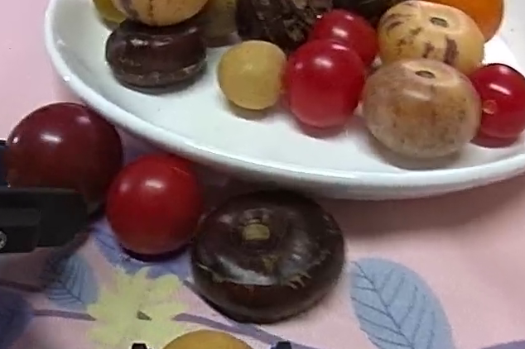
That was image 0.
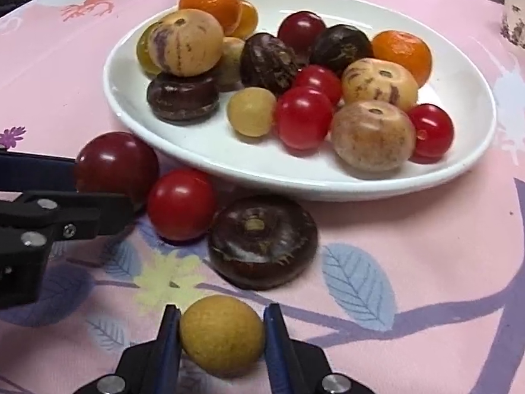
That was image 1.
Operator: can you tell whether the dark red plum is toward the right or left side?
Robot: left
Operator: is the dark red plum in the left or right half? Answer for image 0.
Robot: left
